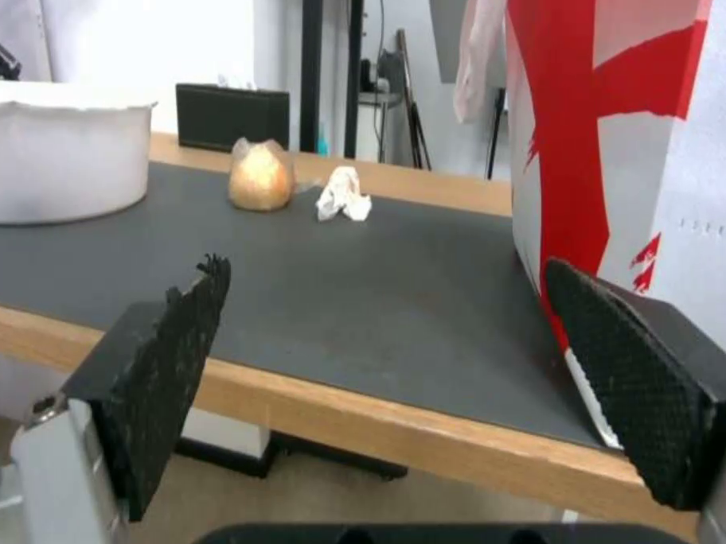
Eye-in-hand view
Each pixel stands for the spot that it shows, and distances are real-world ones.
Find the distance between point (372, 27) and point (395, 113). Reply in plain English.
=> The actual distance between point (372, 27) and point (395, 113) is close to 18.5 inches.
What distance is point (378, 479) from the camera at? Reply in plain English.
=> The estimated depth of point (378, 479) from the camera is 46.2 inches.
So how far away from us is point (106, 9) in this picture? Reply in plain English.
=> Looking through the camera, point (106, 9) is about 35.9 inches away.
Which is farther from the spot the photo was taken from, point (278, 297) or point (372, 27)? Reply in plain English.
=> Checking point (278, 297) against point (372, 27), the farther from the camera turns out to be point (372, 27).
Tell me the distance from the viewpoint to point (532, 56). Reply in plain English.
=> Looking through the camera, point (532, 56) is about 9.8 inches away.
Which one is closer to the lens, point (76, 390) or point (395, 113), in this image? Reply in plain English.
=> Out of point (76, 390) and point (395, 113), closest to the camera is point (76, 390).
